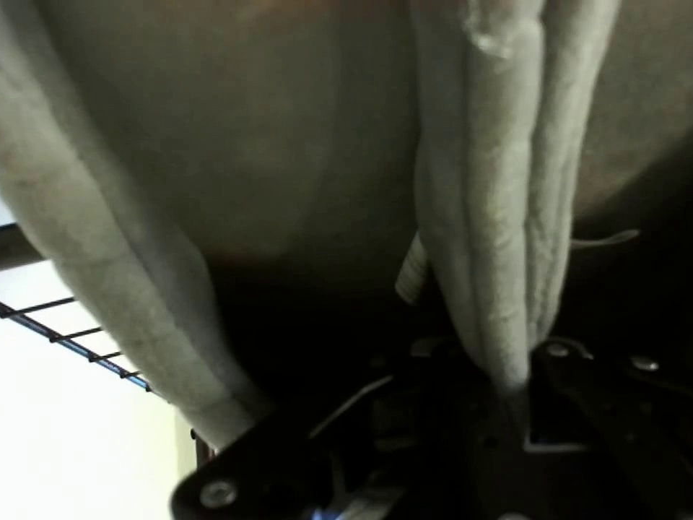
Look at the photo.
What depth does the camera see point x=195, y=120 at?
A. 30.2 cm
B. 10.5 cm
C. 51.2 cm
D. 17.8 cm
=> B
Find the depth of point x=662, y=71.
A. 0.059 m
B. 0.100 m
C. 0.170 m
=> B
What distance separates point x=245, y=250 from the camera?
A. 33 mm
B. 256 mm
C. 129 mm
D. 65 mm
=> C
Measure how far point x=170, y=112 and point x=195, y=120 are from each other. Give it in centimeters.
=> 0.5 cm
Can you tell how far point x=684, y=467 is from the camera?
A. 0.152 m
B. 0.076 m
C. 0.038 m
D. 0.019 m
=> B
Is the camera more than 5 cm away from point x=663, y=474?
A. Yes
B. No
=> A
